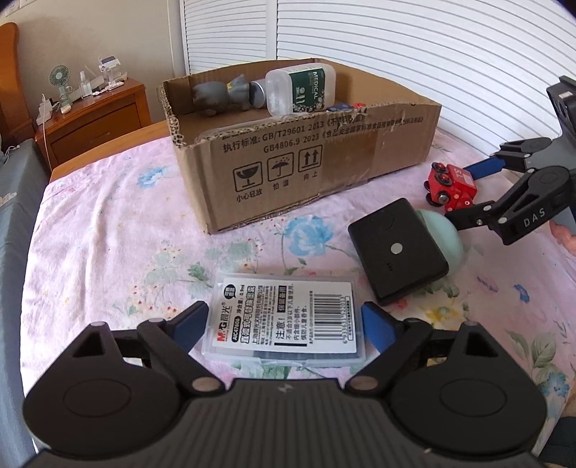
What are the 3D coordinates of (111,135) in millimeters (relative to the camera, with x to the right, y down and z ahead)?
(-672, -411, 823)

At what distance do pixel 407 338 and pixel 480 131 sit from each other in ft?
1.678

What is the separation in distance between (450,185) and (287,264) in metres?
0.164

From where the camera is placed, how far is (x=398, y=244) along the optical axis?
165 millimetres

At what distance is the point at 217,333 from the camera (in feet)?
0.480

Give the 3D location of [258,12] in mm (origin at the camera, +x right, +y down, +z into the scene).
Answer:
(-83, -720, 609)

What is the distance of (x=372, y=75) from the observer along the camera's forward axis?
28.0 cm

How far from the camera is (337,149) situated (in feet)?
0.634

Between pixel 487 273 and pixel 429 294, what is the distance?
68mm

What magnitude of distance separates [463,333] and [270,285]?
118 millimetres

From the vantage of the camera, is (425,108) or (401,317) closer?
(401,317)

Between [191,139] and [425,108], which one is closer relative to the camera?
[425,108]

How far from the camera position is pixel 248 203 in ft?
0.620

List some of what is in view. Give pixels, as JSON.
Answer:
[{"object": "clear plastic case", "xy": [288, 320]}]

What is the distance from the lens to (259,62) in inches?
13.03

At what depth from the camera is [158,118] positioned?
1.265 metres

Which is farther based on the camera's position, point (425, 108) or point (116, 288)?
point (425, 108)

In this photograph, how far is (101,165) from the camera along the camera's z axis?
0.886ft
